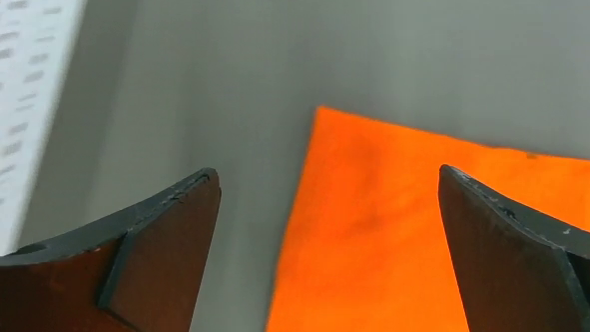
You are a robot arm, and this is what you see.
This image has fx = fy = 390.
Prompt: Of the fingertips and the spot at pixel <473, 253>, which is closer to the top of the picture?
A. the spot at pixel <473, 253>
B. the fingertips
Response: B.

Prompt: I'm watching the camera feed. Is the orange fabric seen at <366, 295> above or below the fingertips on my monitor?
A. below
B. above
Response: A.

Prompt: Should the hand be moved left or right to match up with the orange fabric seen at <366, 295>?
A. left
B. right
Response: B.

